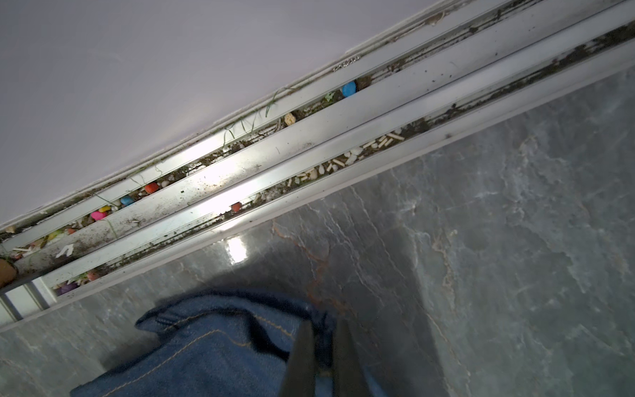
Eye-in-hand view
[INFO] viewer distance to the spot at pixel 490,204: 137 millimeters.
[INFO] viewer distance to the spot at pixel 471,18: 159 millimeters.
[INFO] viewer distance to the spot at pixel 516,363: 157 millimeters.
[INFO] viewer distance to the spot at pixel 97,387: 170 millimeters.
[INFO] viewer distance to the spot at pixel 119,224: 208 millimeters.
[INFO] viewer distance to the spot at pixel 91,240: 213 millimeters.
